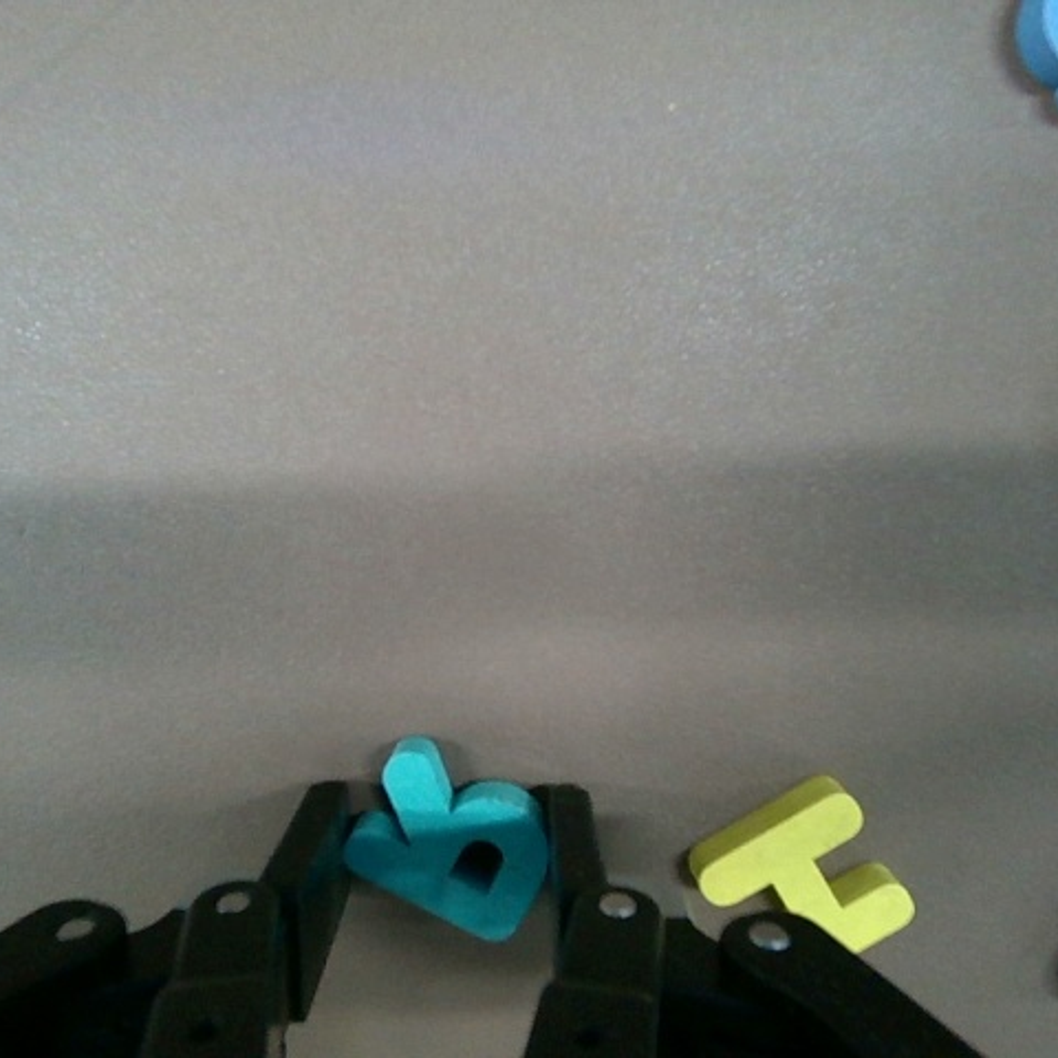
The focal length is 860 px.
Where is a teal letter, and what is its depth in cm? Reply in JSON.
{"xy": [448, 847], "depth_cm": 14.6}
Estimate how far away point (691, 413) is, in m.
0.15
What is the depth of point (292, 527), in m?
0.15
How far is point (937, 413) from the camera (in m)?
0.15
